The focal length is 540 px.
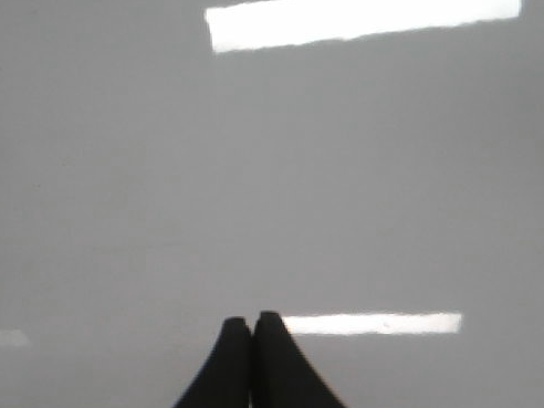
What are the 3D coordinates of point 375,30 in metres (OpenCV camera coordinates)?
(0.055, -0.092, 0.290)

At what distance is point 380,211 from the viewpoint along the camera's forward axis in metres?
0.270

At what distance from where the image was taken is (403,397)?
0.252 metres

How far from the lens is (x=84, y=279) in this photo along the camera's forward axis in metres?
0.277

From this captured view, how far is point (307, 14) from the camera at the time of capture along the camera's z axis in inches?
11.65

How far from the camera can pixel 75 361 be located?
0.268 metres

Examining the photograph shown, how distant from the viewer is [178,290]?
0.271 m

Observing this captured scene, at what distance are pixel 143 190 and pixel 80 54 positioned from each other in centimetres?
9.0

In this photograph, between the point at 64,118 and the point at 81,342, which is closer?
the point at 81,342

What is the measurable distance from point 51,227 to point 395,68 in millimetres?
199

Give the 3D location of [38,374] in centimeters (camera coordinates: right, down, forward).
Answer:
(-11.7, 8.5, 26.8)

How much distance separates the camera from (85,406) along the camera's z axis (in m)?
0.263

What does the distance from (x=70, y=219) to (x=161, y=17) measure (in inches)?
4.87

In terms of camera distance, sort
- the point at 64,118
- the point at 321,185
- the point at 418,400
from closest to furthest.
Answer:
the point at 418,400, the point at 321,185, the point at 64,118

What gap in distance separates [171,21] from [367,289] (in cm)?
18.1

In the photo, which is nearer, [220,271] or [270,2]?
[220,271]

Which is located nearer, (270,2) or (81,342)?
(81,342)

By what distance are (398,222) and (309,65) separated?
0.096 metres

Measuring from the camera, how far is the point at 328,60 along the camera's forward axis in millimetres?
289

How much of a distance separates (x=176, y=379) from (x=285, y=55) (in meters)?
0.176

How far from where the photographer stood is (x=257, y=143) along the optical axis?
0.283 metres

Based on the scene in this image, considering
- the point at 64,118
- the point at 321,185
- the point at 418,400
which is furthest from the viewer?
the point at 64,118

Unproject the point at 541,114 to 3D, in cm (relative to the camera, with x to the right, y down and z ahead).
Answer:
(13.2, -4.4, 27.3)
